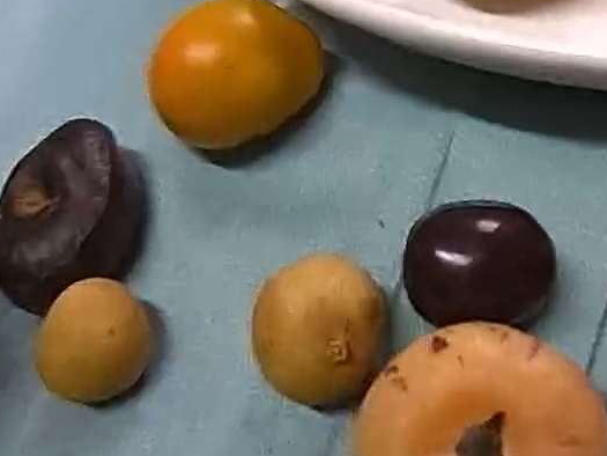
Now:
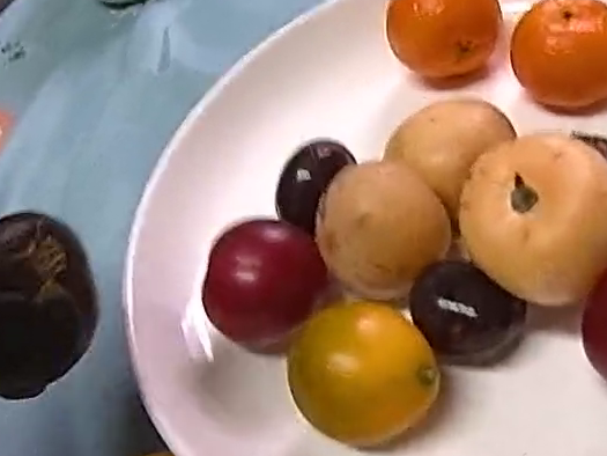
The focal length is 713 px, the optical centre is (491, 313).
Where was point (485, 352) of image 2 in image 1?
out of view
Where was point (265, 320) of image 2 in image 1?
out of view
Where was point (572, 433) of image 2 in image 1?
out of view
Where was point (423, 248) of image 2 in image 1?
out of view
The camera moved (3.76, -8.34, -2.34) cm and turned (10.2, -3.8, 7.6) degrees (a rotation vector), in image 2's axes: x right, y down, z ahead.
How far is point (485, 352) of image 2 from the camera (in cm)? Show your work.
Same point in image 1: out of view, so can't triangulate
Depth by eye ≈ 19.8 cm
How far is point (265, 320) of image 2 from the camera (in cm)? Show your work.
Same point in image 1: out of view, so can't triangulate
Depth by eye ≈ 20.5 cm
